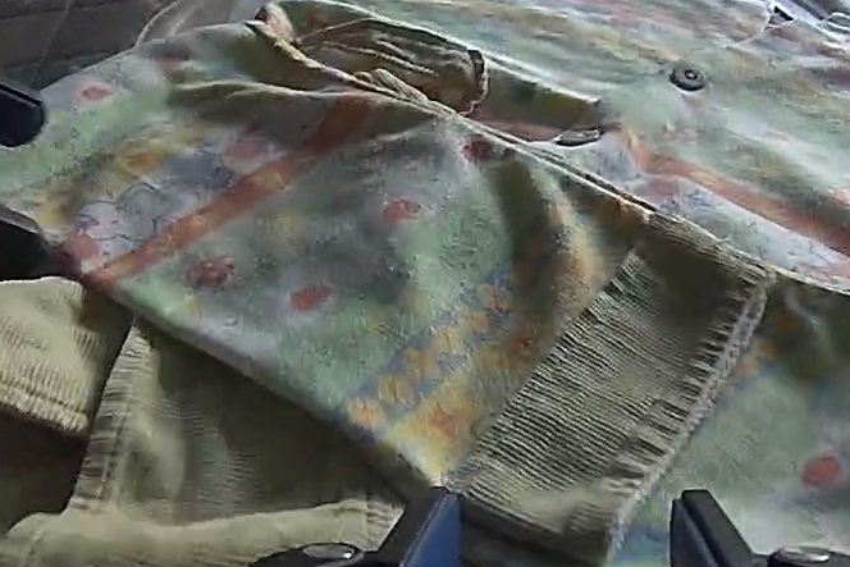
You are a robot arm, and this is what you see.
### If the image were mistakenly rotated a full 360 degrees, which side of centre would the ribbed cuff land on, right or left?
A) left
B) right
B) right

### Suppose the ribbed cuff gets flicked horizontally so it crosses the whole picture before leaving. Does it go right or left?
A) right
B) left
B) left

